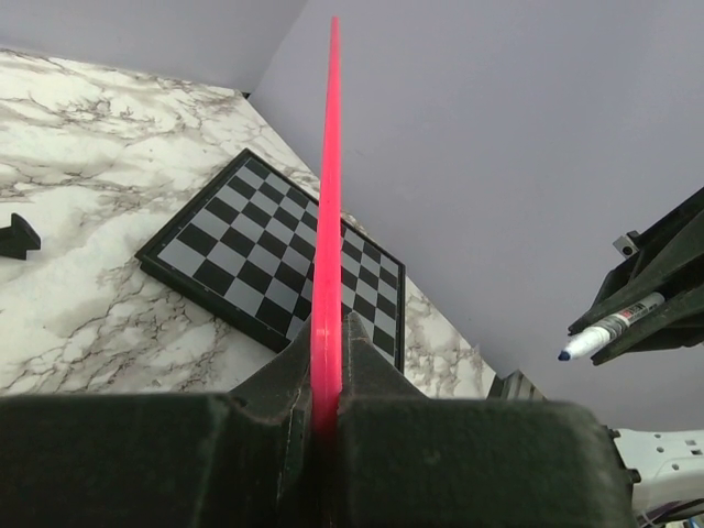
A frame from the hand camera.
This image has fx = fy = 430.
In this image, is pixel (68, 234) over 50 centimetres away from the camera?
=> nope
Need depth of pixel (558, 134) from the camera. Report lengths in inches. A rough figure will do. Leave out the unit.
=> 26
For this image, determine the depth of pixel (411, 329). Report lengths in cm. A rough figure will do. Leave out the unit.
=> 65
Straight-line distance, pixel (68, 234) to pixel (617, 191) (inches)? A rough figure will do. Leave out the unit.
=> 27
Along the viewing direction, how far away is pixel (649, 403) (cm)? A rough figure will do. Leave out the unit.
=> 69
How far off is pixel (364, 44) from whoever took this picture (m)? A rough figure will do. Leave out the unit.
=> 0.75
